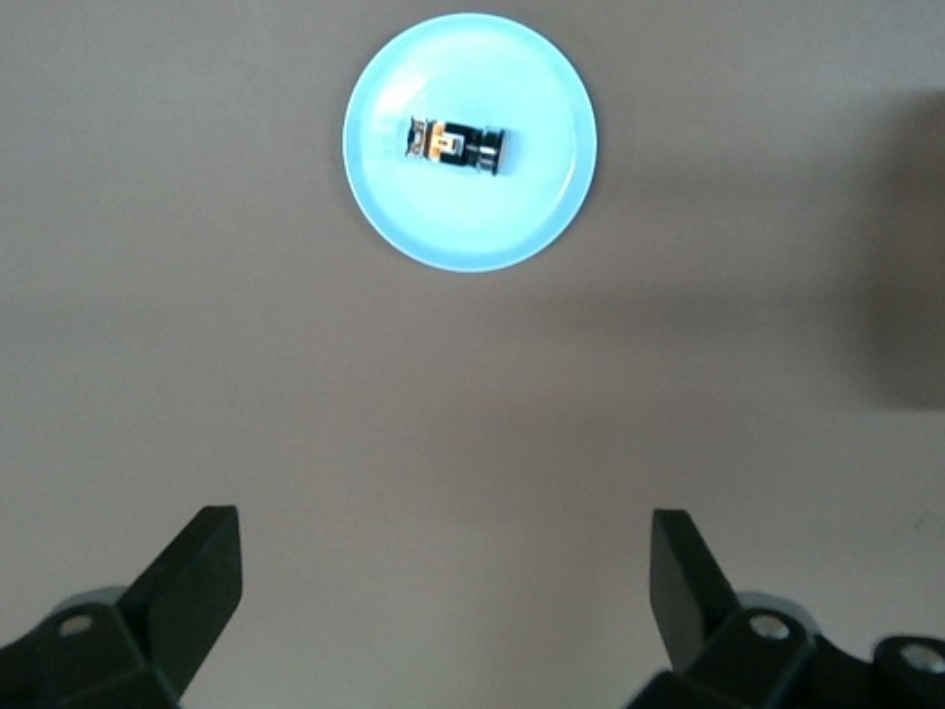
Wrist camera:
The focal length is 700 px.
> Is the light blue plate at 473,69 still farther away than 200 mm along the line the tool tip is pointing? Format: JSON
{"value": true}
> vertical offset, wrist-cam image, gripper line to the light blue plate at 473,69
Give it in millimetres. Format: JSON Use signs: + is up.
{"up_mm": 188}
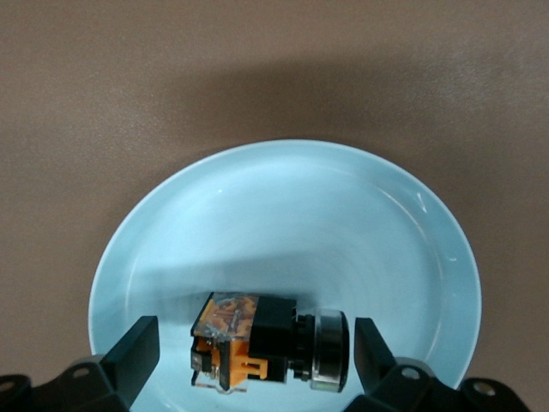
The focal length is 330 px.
> vertical offset, wrist-cam image, gripper line to the light blue plate at 321,223
Give it in millimetres. Format: JSON Use signs: + is up.
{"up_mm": 56}
